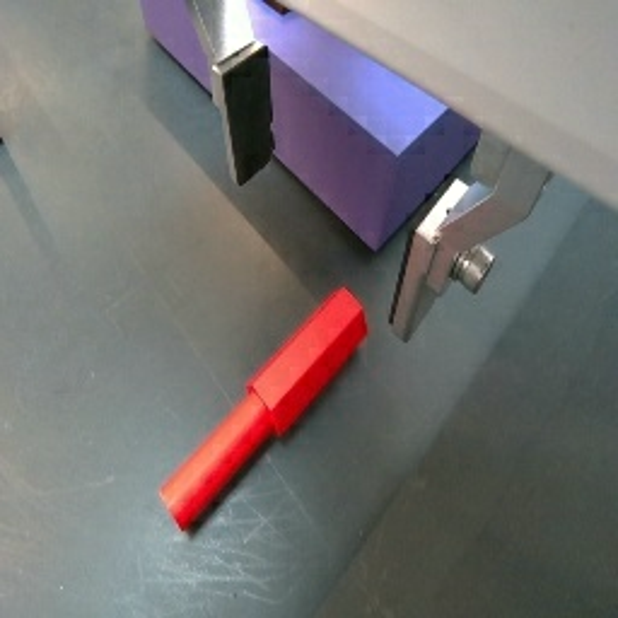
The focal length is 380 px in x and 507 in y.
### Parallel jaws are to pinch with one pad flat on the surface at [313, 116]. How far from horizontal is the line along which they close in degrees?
1 deg

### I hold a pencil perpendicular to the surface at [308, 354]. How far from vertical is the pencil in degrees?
1 deg

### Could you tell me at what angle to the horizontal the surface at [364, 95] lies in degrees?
1 deg

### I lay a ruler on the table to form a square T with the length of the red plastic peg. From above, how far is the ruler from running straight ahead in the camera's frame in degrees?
43 deg

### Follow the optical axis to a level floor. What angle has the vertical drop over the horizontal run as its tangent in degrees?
56 deg

